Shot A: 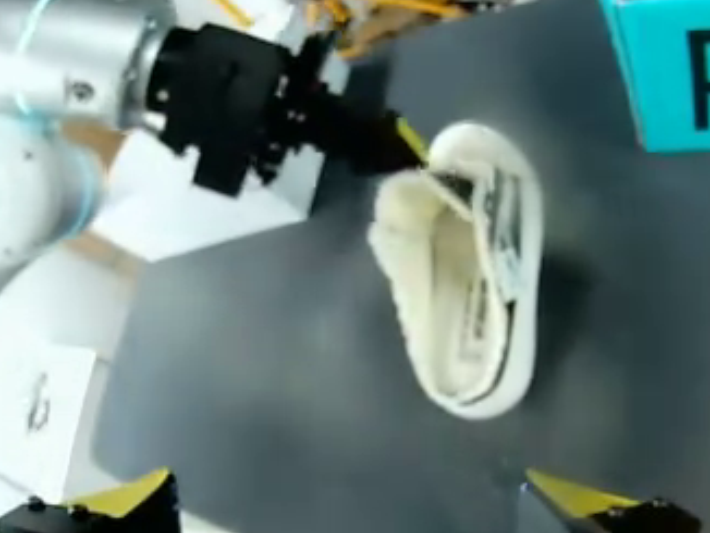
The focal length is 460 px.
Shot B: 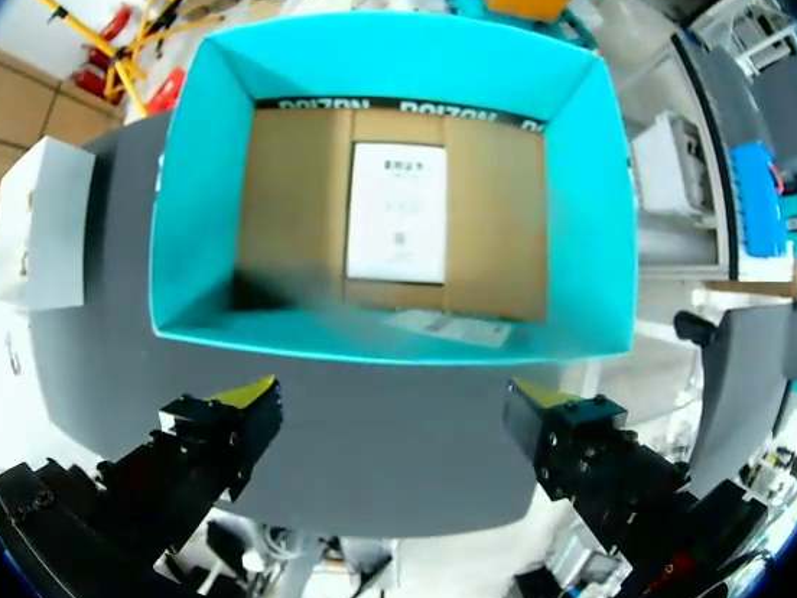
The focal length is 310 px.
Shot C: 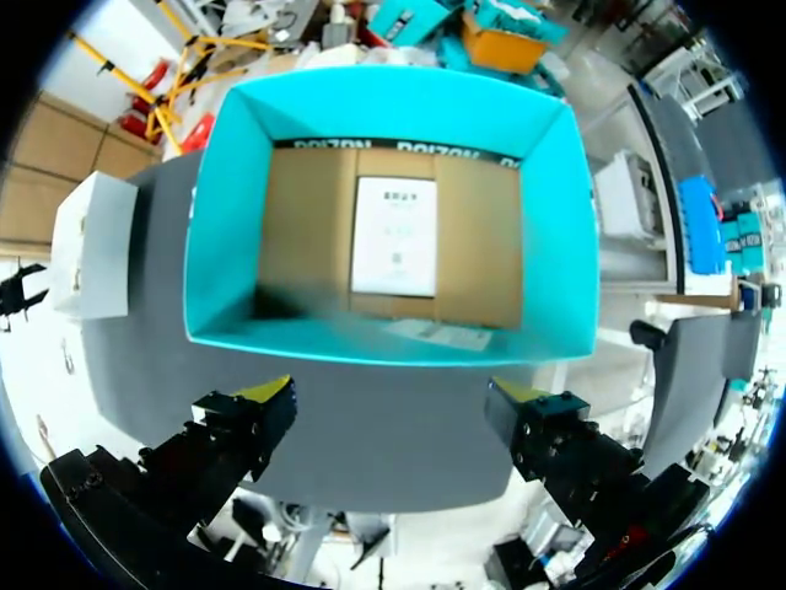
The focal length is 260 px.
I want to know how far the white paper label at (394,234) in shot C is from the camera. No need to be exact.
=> 35 cm
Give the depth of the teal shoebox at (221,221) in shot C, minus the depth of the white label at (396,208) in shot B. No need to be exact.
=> -11 cm
